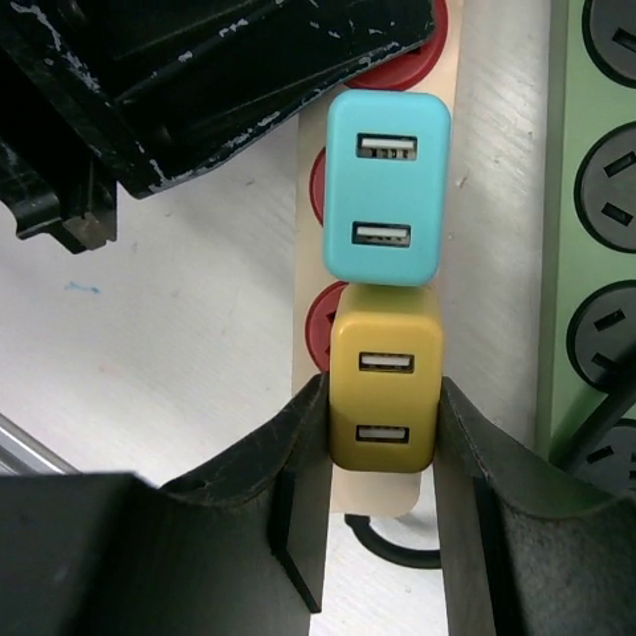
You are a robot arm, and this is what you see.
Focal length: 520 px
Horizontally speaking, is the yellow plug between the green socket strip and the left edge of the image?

yes

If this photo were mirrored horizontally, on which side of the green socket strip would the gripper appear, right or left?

right

